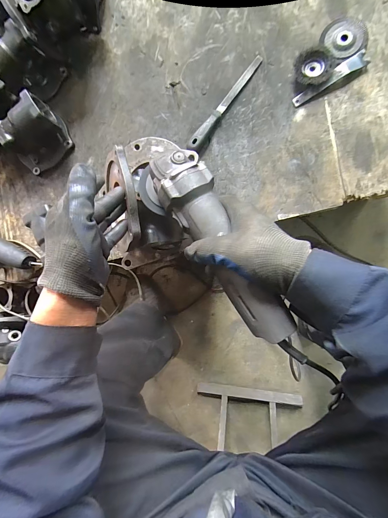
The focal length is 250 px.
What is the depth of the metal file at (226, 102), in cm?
57.3
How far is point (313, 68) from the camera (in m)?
0.535
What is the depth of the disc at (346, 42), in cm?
53.8
